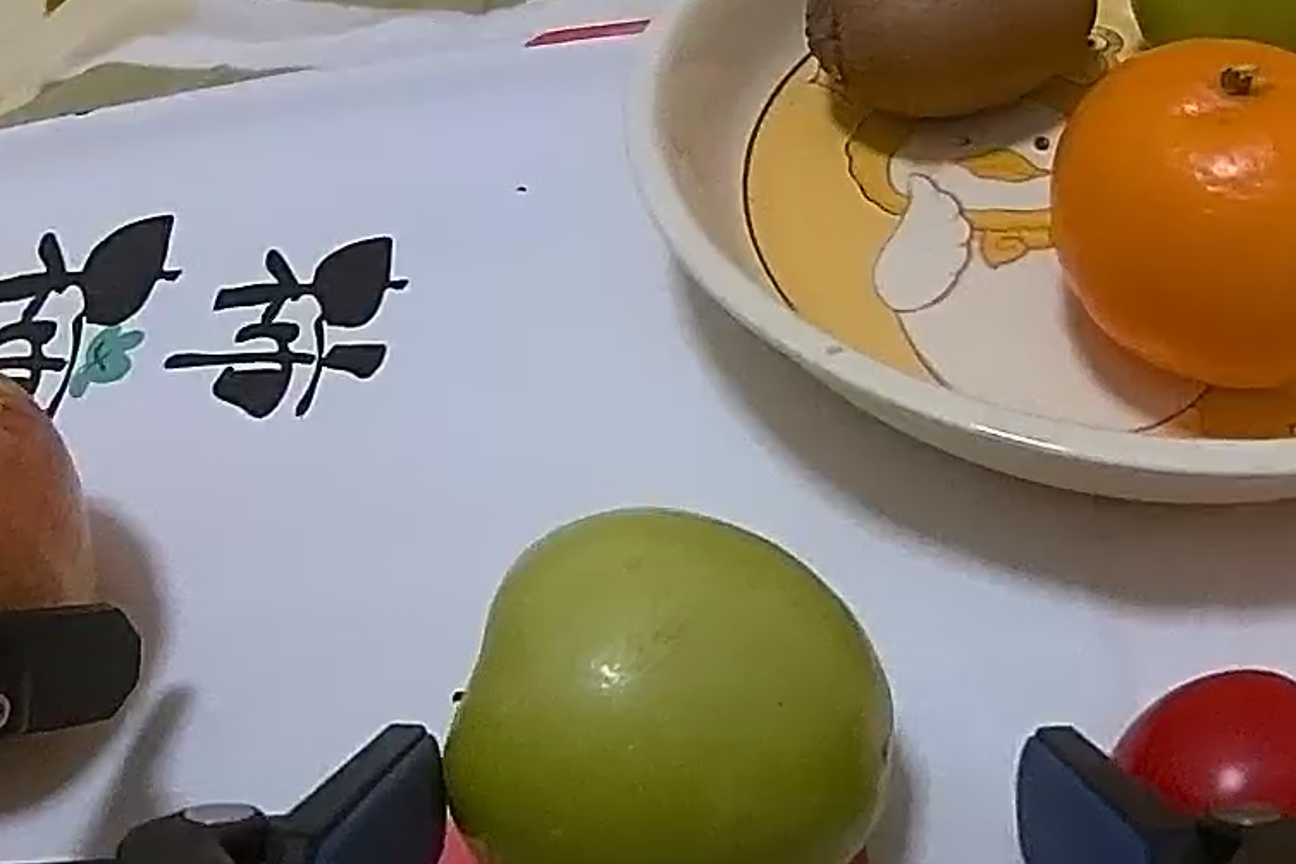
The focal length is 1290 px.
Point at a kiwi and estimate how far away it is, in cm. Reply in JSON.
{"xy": [945, 12], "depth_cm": 23.5}
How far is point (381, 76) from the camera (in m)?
0.321
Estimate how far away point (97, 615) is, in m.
0.175
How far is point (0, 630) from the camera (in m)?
0.158
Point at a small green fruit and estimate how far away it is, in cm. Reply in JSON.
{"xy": [668, 751], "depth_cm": 13.7}
